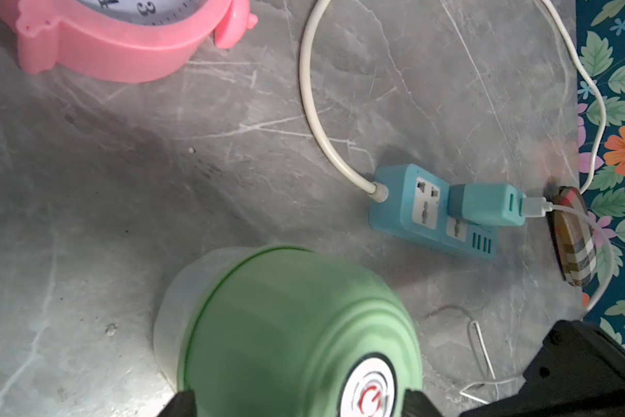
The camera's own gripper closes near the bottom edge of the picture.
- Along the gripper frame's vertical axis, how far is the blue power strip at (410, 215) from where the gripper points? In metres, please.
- Move 0.034 m down.
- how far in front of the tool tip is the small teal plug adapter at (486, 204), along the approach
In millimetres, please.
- About 184 mm.
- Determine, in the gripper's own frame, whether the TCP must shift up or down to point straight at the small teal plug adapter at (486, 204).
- The gripper should go down.
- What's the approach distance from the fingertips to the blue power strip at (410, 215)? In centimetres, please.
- It's 17.4 cm.
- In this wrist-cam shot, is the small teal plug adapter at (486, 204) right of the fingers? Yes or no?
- yes
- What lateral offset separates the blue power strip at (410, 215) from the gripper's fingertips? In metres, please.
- Should be 0.080 m to the right.
